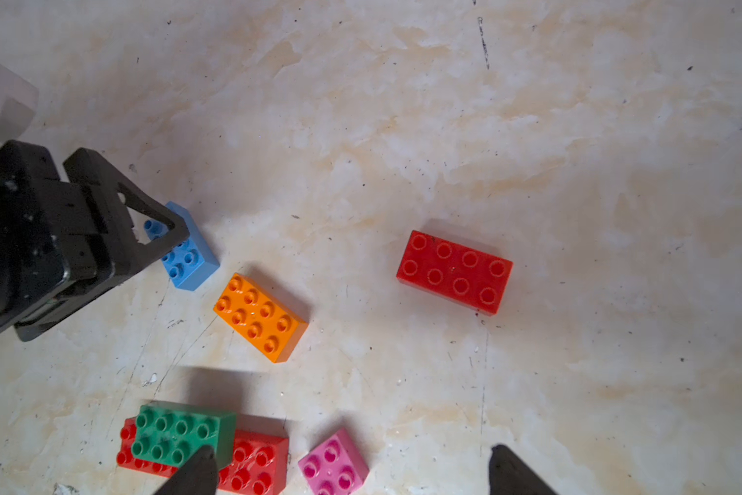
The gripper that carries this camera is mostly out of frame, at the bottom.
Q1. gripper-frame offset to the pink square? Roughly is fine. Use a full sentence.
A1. I can touch the pink square with my fingertips by moving 0 inches to the left, 4 inches down and 3 inches forward.

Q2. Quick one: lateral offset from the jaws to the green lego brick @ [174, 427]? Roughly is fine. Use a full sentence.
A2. Relative to the jaws, the side-to-side position of the green lego brick @ [174, 427] is 5 inches to the left.

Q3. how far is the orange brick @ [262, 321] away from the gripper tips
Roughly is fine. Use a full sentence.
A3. From the end effector fingertips to the orange brick @ [262, 321] it is 6 inches.

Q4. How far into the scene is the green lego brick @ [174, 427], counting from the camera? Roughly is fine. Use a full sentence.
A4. The estimated depth of the green lego brick @ [174, 427] from the camera is 9 inches.

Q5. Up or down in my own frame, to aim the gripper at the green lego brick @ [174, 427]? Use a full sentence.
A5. For pointing at the green lego brick @ [174, 427], the required vertical shift in the tool frame is down.

